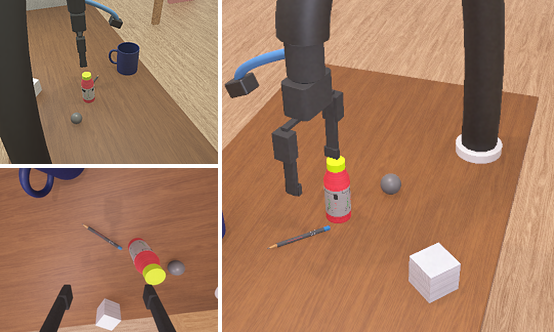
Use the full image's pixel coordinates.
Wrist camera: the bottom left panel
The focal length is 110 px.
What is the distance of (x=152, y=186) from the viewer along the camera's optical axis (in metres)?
0.21

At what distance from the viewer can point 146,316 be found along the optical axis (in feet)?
1.25

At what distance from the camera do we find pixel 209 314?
3.332 ft

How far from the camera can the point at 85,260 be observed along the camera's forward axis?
284mm

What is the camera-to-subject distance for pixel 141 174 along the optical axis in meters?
0.20

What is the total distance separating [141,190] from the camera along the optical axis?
0.22m

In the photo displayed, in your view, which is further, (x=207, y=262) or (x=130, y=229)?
(x=207, y=262)

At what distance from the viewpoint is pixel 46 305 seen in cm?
35.3

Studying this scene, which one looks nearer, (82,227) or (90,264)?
(82,227)

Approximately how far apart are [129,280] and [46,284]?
0.24 m

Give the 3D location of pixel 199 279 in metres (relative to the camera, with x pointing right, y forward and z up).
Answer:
(0.258, 0.312, -0.084)

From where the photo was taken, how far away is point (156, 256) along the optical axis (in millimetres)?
185

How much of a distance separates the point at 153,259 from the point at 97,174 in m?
0.18

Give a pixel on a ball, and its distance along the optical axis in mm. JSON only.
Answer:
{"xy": [176, 267], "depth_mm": 255}

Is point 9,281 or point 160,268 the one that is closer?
point 160,268

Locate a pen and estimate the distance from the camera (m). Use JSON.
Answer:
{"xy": [102, 237], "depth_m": 0.249}

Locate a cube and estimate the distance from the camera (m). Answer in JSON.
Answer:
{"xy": [108, 315], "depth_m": 0.297}

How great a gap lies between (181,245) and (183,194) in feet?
0.37

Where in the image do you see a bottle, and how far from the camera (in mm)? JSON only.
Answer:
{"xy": [146, 261], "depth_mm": 175}

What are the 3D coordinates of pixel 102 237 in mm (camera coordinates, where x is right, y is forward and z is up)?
(-15, 250, 28)

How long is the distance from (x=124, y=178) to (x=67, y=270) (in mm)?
252
